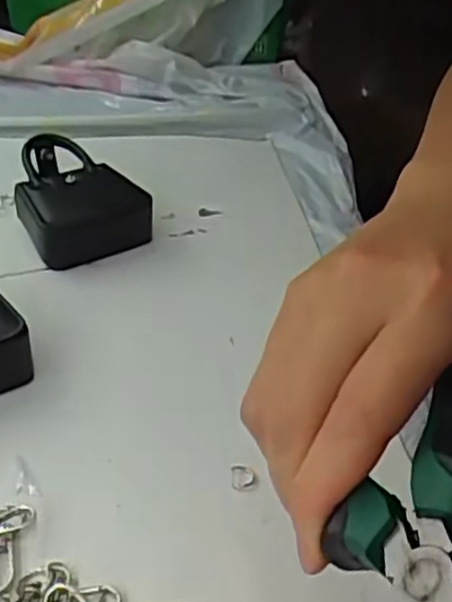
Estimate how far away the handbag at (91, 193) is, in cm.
47.7
